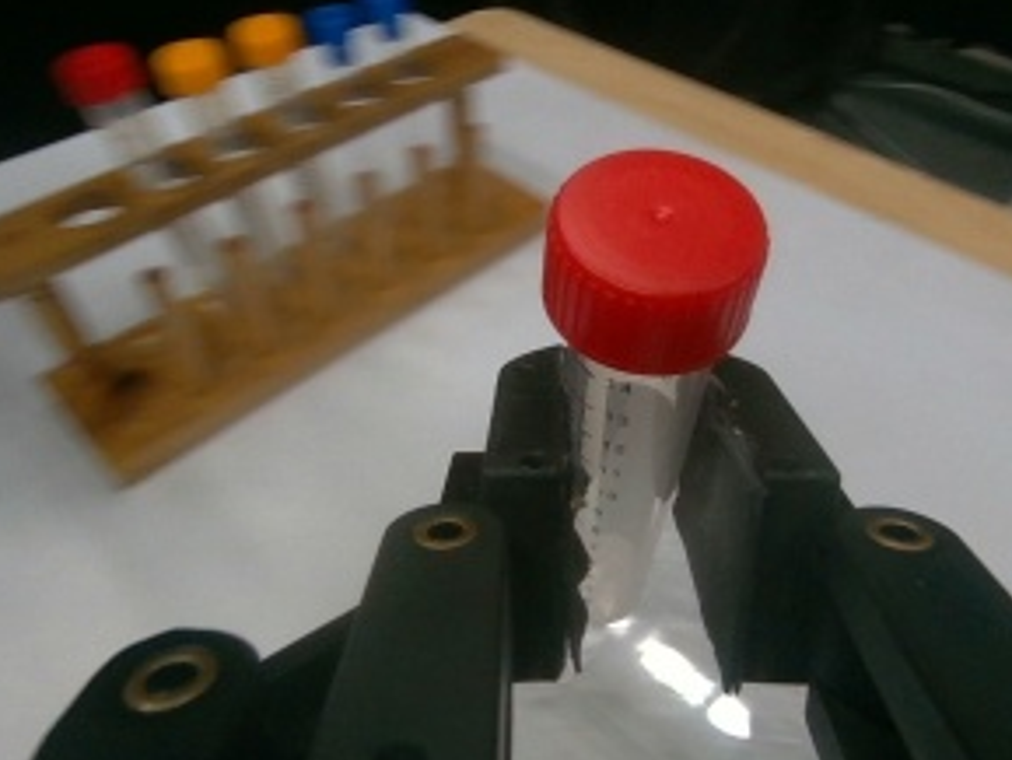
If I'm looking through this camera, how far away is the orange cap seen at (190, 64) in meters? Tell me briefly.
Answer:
I'd say 0.265 metres.
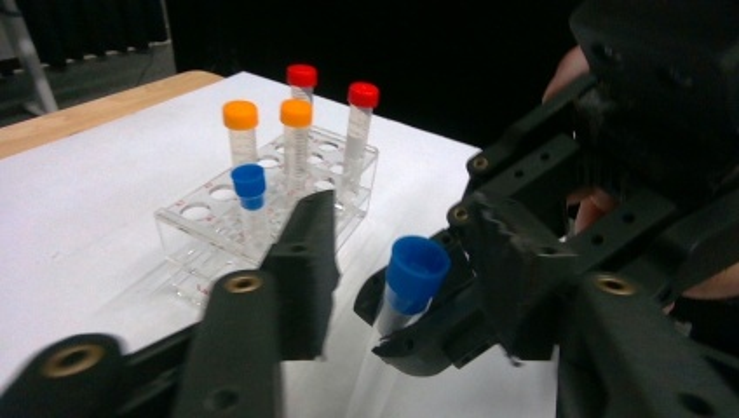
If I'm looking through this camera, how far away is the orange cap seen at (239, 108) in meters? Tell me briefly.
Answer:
I'd say 0.232 metres.
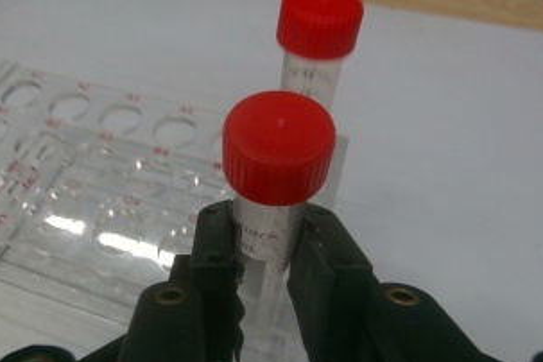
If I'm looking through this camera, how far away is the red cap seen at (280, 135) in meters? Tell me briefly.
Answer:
I'd say 0.056 metres.
